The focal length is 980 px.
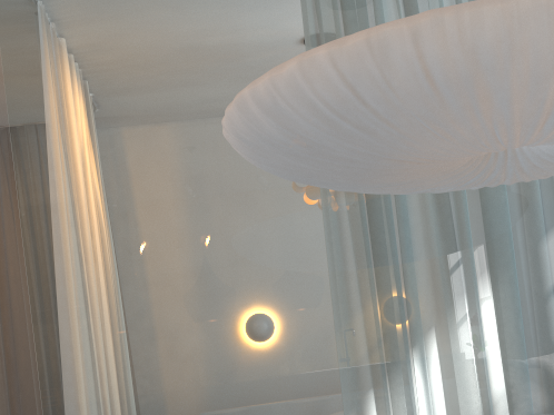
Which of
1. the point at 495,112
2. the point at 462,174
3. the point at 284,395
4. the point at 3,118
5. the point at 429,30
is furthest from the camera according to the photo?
the point at 3,118

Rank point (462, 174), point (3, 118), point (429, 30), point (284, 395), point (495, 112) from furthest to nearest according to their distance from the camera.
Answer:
point (3, 118)
point (284, 395)
point (462, 174)
point (495, 112)
point (429, 30)

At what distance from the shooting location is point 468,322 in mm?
3644

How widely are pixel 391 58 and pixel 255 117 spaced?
43 cm

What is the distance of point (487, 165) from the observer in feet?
8.78

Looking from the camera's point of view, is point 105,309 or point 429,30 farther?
point 105,309

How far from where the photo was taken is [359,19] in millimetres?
3817

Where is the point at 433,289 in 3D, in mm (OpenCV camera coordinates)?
(587, 308, 3659)

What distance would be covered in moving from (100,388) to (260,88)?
1738 millimetres

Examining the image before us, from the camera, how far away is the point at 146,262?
3.64m

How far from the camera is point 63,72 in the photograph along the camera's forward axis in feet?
12.3

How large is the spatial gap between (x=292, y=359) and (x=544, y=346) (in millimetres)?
961

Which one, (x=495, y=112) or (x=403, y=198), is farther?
(x=403, y=198)

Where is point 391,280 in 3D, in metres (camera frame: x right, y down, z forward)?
(0.43, 0.27, 3.66)

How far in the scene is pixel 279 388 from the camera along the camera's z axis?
358 cm

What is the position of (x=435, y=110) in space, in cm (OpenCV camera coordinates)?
(33, -20, 207)

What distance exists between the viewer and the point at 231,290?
3631 millimetres

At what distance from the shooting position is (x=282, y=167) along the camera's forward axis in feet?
8.38

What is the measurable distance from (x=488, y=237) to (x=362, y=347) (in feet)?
2.11

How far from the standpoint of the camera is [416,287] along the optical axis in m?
3.66

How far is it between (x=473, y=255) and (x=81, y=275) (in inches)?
57.1

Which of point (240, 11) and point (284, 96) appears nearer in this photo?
point (284, 96)

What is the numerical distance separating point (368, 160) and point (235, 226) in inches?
54.2
